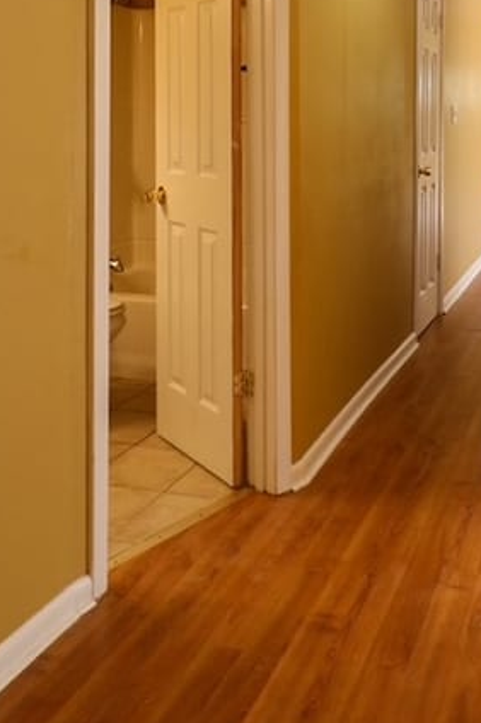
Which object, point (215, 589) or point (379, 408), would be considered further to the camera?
point (379, 408)

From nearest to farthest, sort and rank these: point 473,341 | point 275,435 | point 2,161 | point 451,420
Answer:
point 2,161
point 275,435
point 451,420
point 473,341

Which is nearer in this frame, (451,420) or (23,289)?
(23,289)

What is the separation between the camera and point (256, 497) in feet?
10.8

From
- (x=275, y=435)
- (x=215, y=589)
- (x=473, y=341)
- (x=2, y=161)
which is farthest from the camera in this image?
(x=473, y=341)

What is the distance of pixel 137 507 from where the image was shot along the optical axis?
10.7ft

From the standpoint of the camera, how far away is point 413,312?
207 inches

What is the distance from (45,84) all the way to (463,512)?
6.10ft

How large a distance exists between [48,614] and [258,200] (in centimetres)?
136

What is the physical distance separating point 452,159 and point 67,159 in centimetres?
463

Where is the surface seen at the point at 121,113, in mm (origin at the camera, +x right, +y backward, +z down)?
(-604, -4974, -1256)

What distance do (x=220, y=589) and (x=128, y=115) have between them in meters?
2.96

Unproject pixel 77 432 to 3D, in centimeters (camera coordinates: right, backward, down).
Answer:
(-39, -249, 16)

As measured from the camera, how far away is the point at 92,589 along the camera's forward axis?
2.62 metres

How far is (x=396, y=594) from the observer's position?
8.76 feet

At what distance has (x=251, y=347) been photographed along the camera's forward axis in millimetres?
3236

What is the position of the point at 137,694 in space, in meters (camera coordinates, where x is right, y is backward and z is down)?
(-0.21, -2.24, 0.68)

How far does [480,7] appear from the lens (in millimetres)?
7373

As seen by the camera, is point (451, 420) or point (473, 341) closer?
point (451, 420)

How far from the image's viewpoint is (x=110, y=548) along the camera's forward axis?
2.94 metres

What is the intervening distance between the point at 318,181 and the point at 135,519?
4.09ft

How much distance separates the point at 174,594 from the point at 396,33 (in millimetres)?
2921

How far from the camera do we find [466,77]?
272 inches
